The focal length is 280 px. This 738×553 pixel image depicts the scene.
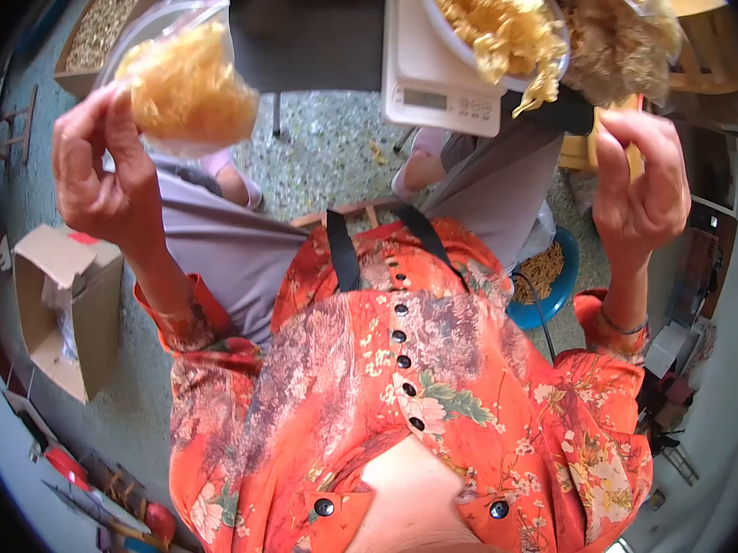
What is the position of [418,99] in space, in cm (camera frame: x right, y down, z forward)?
(4.6, -17.4, 23.5)

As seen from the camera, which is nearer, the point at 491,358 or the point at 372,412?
the point at 372,412

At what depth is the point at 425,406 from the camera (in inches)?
7.39

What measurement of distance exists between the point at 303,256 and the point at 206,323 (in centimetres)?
15.2

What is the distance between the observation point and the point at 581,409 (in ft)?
0.538

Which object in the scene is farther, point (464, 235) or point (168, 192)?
point (464, 235)

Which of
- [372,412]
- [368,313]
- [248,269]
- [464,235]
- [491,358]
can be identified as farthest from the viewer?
[464,235]

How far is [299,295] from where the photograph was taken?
0.353 m

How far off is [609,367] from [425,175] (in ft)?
1.963

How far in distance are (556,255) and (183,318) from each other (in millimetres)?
1232

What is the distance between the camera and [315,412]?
0.690 feet

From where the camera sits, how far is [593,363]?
0.754 feet

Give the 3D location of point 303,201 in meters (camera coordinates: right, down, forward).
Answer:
(-0.183, -0.206, 0.752)

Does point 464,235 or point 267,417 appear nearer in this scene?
point 267,417

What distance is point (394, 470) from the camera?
0.471 ft

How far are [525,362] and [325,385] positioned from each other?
19.0 cm

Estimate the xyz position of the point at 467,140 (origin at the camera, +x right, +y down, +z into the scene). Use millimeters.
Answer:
(189, -267, 484)

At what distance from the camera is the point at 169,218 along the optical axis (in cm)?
26.9

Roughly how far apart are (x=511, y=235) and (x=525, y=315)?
101.3cm

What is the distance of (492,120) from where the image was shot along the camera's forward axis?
0.259 meters

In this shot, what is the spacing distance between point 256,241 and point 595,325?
16.66 inches

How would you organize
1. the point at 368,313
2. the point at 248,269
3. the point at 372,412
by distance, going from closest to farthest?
the point at 372,412
the point at 368,313
the point at 248,269

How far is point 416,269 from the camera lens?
1.130ft
